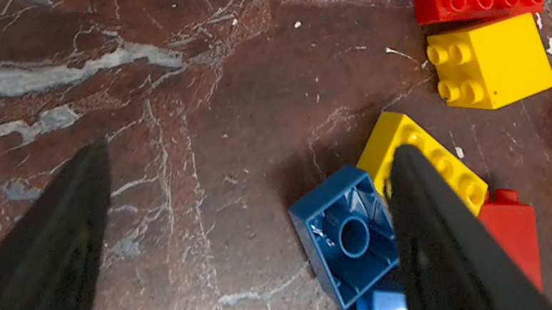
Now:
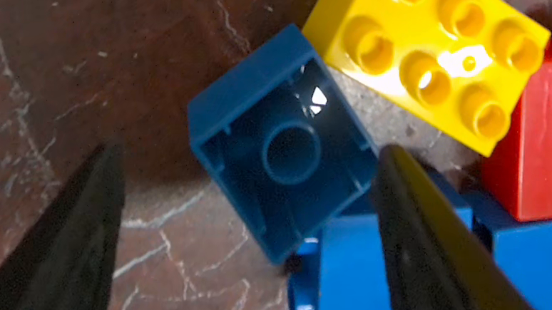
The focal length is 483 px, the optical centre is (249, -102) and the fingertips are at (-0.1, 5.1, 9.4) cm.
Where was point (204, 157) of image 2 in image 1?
[310, 229]
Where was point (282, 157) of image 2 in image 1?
[348, 239]
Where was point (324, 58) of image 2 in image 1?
[372, 181]
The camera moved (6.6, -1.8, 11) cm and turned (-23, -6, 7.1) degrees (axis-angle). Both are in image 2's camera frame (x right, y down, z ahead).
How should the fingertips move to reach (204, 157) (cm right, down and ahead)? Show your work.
Match in image 1: (310, 229)
Lens distortion: small
With the camera's turn undone = (310, 229) rotated by (23, 6, -7.1) degrees = (373, -11)
Disparity in x = 373 - 204 = 169 px
Pixels from centre = 373 - 249 = 124 px
Depth = (focal length × move right - pixels from centre × move ahead) / disparity = (483 × 6.6 - 124 × 11) / 169 = (3187.8 - 1364) / 169 = 1823.8 / 169 = 10.8 cm
Right of the camera ≈ -1.0 cm
Down from the camera ≈ 5.4 cm
Offset = (right, down, depth) - fingertips = (-1.0, 5.4, 10.8) - (-0.1, 5.1, 9.4) = (-0.9, 0.3, 1.4) cm
Between the fingers? maybe
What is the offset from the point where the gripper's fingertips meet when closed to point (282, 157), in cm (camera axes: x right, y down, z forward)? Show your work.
Match in image 1: (348, 239)
Lens distortion: small, but non-square pixels can throw off triangulation
Depth ≈ 10.6 cm
Right of the camera ≈ 0.7 cm
Down from the camera ≈ 5.3 cm
Offset = (right, down, depth) - fingertips = (0.7, 5.3, 10.6) - (-0.1, 5.1, 9.4) = (0.8, 0.2, 1.2) cm
Between the fingers? maybe
